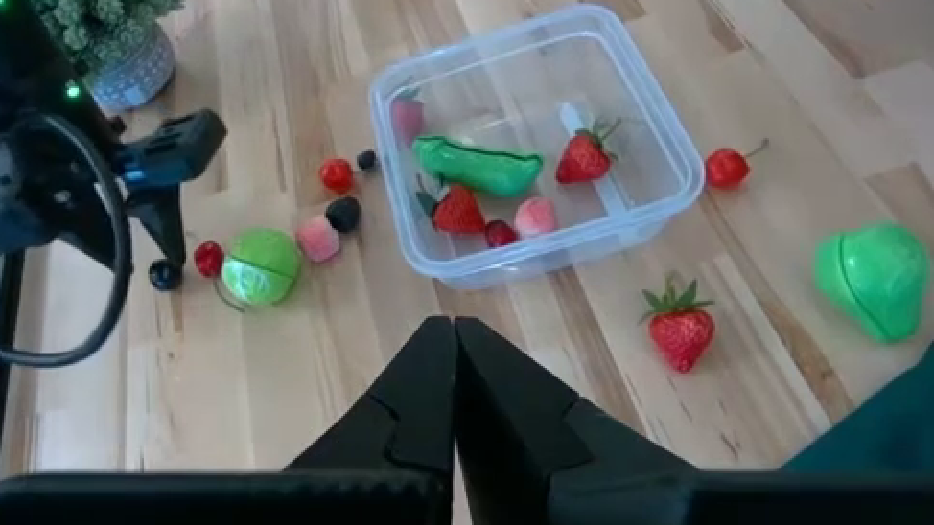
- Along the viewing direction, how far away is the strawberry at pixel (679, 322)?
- 32.8 centimetres.
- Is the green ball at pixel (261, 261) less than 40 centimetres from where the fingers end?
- Yes.
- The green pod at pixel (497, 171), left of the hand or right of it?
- Right.
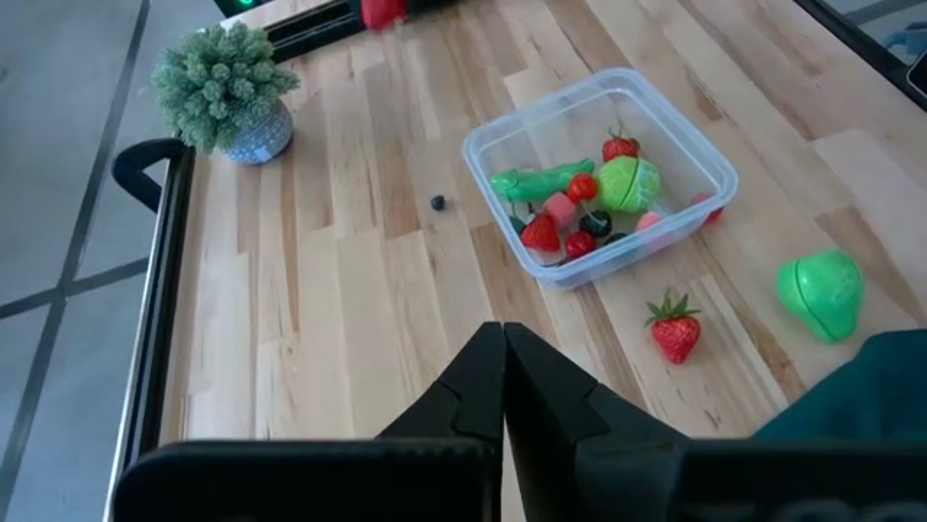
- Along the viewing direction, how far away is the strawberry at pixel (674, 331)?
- 33.1 centimetres.
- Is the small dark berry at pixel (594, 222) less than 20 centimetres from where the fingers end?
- No.
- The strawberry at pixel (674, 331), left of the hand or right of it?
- Right.
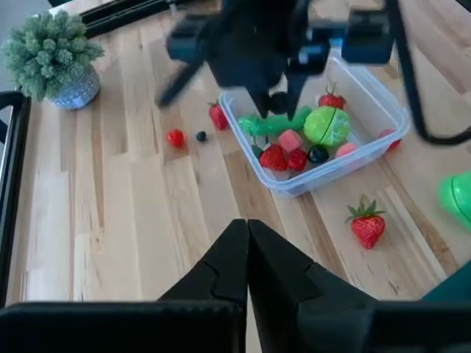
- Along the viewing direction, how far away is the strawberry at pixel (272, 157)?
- 40.5 centimetres.
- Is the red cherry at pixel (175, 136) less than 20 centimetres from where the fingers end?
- No.
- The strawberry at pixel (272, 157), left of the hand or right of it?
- Right.
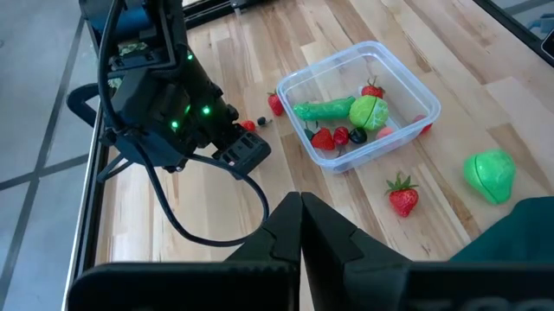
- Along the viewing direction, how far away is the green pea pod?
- 42.8 centimetres.
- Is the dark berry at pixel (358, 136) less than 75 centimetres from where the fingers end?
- Yes.
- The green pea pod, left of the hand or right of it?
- Right.
